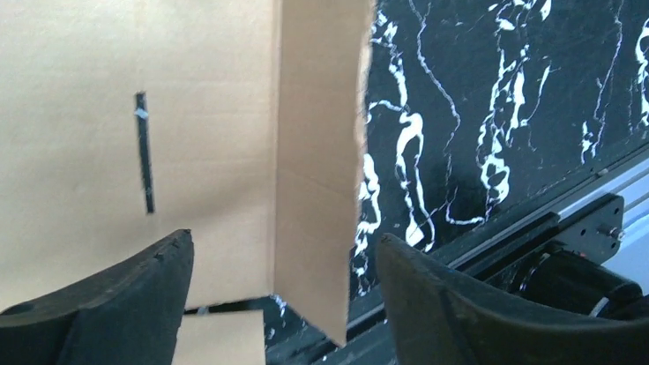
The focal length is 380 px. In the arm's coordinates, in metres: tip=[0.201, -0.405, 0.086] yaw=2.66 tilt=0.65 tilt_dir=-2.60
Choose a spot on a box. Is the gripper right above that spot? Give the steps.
Box: at (85, 70)
Where the gripper would land: (239, 191)
Error right in the image ≈ -0.066 m
Error up in the image ≈ 0.062 m
Image right, in the arm's axes = (cos(yaw), sin(yaw)) = (cos(2.66), sin(2.66)) = (-0.886, 0.463)
Image up, in the arm's axes = (-sin(yaw), cos(yaw)) = (-0.463, -0.886)
Move = error right · image right + error up · image up = -0.066 · (-0.886, 0.463) + 0.062 · (-0.463, -0.886) = (0.030, -0.085) m
Goal = tip + move = (0.201, -0.405) + (0.030, -0.085) = (0.231, -0.490) m
Length of the move = √(0.030² + (-0.085)²) = 0.090 m
Lined up (within 0.02 m)? 0.090 ≥ 0.02, so no
